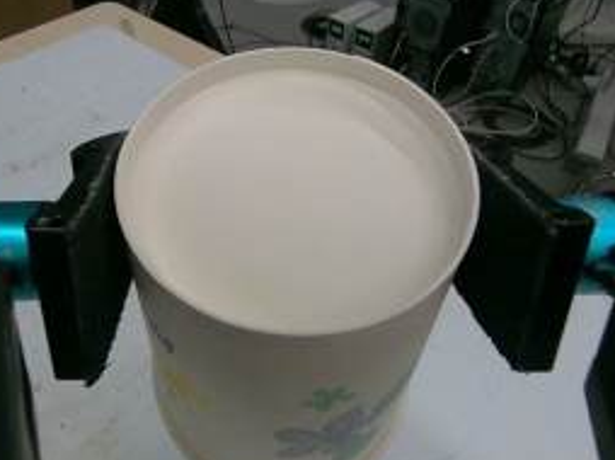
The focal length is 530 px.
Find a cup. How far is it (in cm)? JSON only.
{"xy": [299, 192], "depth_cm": 9.2}
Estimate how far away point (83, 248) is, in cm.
7.8
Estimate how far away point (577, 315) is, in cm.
36.6
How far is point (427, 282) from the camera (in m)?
0.081
